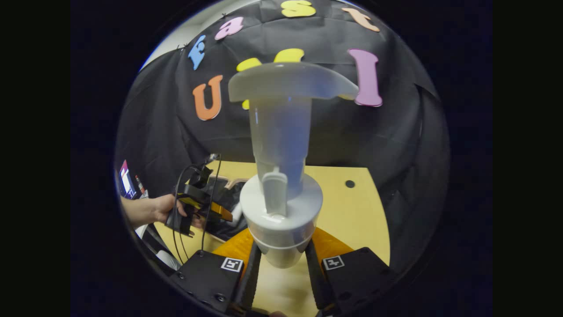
> What's the z-distance of point x=361, y=197 from the camera?
A) 20.0 centimeters
B) 11.8 centimeters
C) 56.8 centimeters
D) 33.7 centimeters
C
> Could you figure out which of point x=371, y=96 and the pump bottle at x=281, y=176 is farther away?
A) the pump bottle at x=281, y=176
B) point x=371, y=96
B
> What's the depth to point x=242, y=251?
A) 4.5 centimeters
B) 41.1 centimeters
C) 19.6 centimeters
D) 9.4 centimeters
D
> Looking at this photo, is point x=280, y=174 or point x=352, y=152 farther from where the picture was taken?
A) point x=280, y=174
B) point x=352, y=152
B
